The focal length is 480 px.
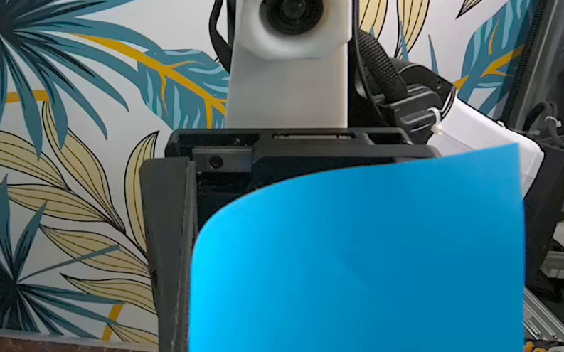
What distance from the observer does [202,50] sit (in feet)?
2.221

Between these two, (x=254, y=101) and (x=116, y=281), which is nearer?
(x=254, y=101)

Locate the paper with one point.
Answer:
[358,349]

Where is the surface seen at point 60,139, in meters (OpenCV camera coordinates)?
(-0.346, -0.054, 0.691)

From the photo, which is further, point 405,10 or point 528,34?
point 528,34

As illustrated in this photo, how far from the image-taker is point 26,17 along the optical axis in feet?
2.025

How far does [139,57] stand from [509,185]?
62.4cm

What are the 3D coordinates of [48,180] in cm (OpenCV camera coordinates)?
(-37.6, 0.7, 71.2)

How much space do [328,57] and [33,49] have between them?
1.983 feet

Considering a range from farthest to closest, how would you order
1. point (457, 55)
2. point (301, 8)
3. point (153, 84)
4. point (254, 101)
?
point (457, 55)
point (153, 84)
point (254, 101)
point (301, 8)

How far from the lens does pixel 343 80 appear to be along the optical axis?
0.638 feet

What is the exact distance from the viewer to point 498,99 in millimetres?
795

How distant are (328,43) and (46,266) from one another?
76.0 centimetres

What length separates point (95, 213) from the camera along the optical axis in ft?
2.453

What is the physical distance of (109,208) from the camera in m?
0.747

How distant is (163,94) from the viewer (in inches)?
27.26

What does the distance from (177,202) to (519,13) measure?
0.721 m

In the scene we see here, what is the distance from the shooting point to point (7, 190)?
70.7cm
